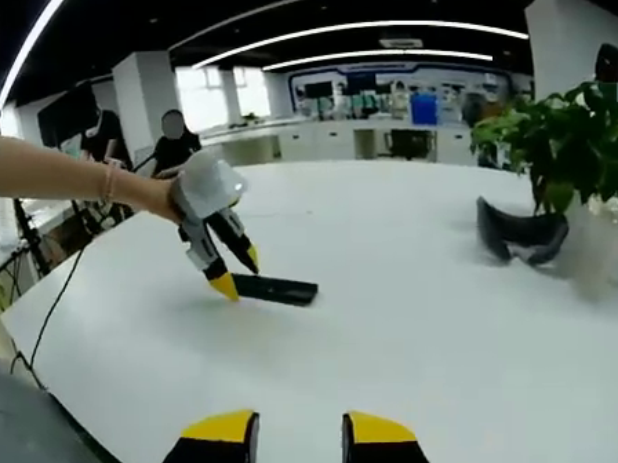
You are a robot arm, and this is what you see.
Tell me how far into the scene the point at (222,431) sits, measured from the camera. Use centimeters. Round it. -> In this image, the depth of the point at (222,431) is roughly 8 cm.
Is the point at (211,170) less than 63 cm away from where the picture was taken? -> Yes.
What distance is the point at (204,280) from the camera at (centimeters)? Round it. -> The distance between the camera and the point at (204,280) comes out to 46 cm.
